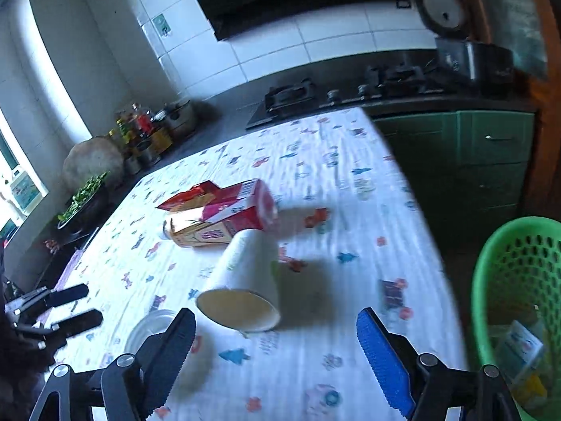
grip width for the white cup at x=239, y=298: 62 mm
